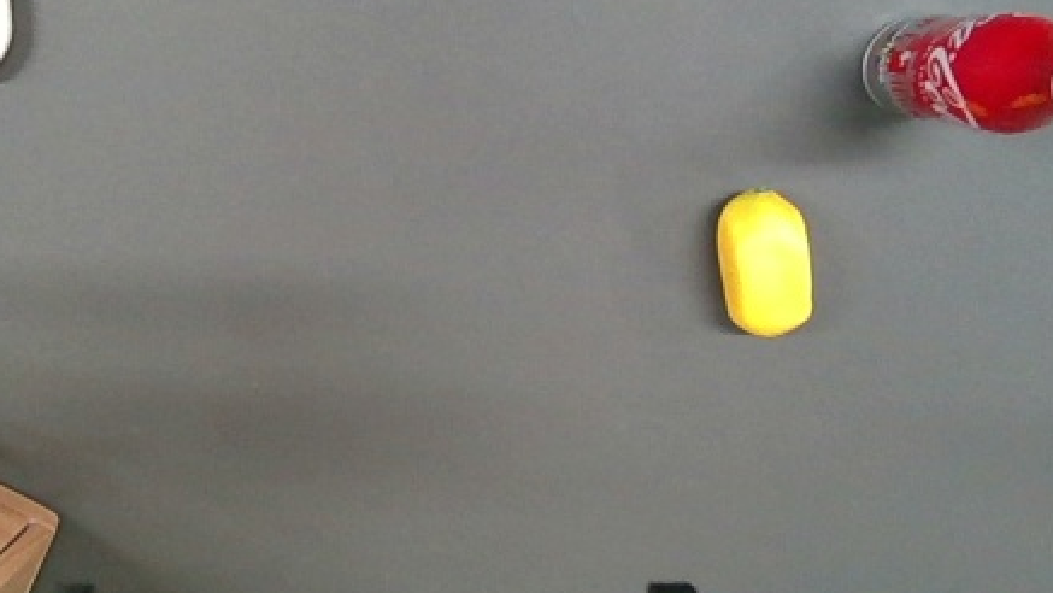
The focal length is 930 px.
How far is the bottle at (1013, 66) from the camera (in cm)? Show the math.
Actual span ~ 4.8 cm
Endpoints: (1013, 15), (1013, 131)
Span in pixels = 131 - 15 = 116 px
Depth = focal length * actual span / span in pixels = 930 * 4.8 / 116 = 38.5 cm
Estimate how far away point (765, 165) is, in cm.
51.7
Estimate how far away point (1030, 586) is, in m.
0.573
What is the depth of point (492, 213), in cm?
53.6
